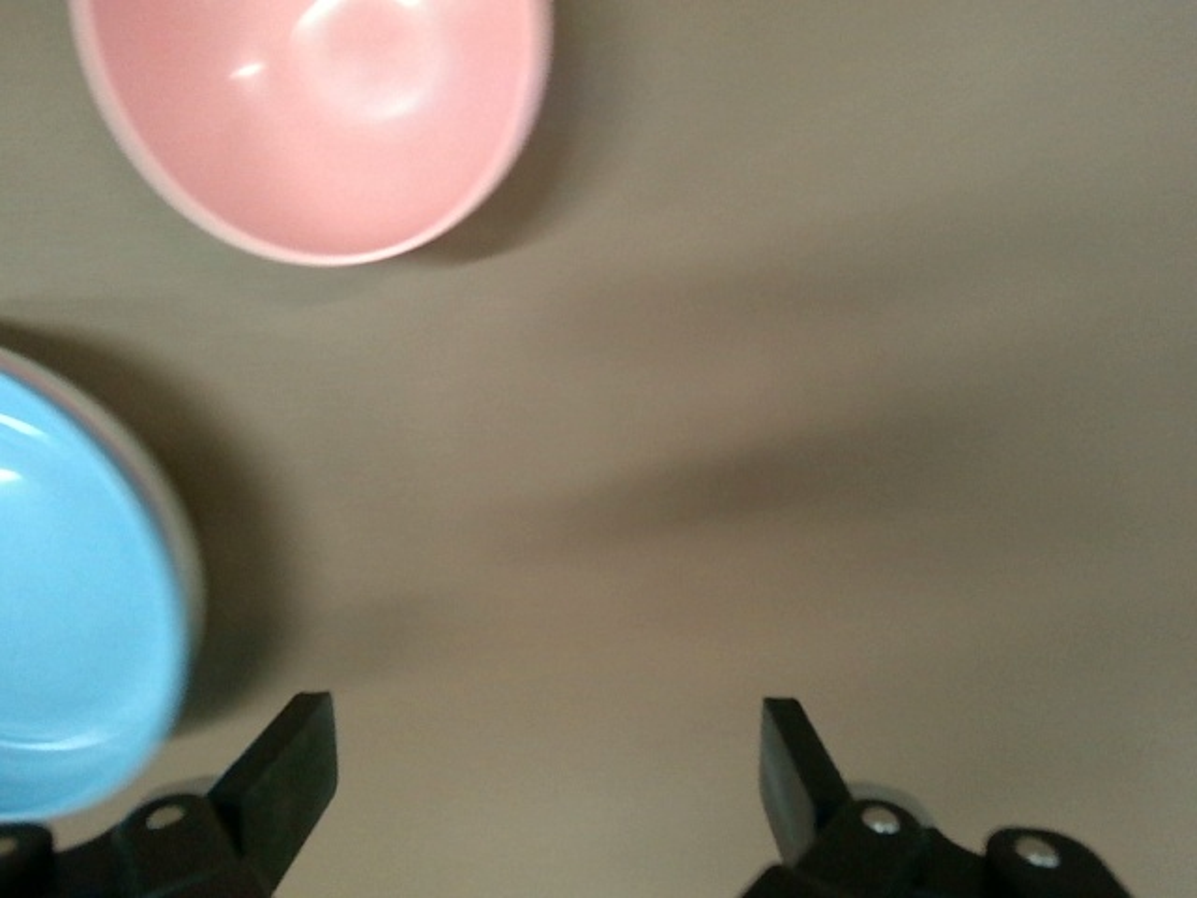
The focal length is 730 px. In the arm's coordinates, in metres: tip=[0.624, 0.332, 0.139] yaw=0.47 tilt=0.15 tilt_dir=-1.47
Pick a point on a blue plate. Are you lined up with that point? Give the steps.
Blue plate: at (94, 588)
Where the gripper would land: (592, 508)
Gap right in the image ≈ -0.205 m
Gap up in the image ≈ -0.028 m
Image right, in the arm's axes = (cos(yaw), sin(yaw)) = (cos(0.47), sin(0.47)) = (0.892, 0.453)
Image up, in the arm's axes = (-sin(yaw), cos(yaw)) = (-0.453, 0.892)
Move = gap right × image right + gap up × image up = -0.205 × (0.892, 0.453) + (-0.028) × (-0.453, 0.892) = (-0.170, -0.118) m
New position = tip + move = (0.624, 0.332) + (-0.170, -0.118) = (0.454, 0.214) m
Distance to move = √((-0.170)² + (-0.118)²) = 0.207 m
Lined up (within 0.02 m)? 0.207 ≥ 0.02, so no
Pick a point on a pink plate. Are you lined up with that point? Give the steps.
Pink plate: at (322, 131)
Where the gripper would land: (592, 508)
Gap right in the image ≈ -0.092 m
Gap up in the image ≈ 0.145 m
Image right, in the arm's axes = (cos(yaw), sin(yaw)) = (cos(0.47), sin(0.47)) = (0.892, 0.453)
Image up, in the arm's axes = (-sin(yaw), cos(yaw)) = (-0.453, 0.892)
Move = gap right × image right + gap up × image up = -0.092 × (0.892, 0.453) + 0.145 × (-0.453, 0.892) = (-0.148, 0.088) m
New position = tip + move = (0.624, 0.332) + (-0.148, 0.088) = (0.476, 0.420) m
Distance to move = √((-0.148)² + 0.088²) = 0.172 m
Lined up (within 0.02 m)? 0.172 ≥ 0.02, so no
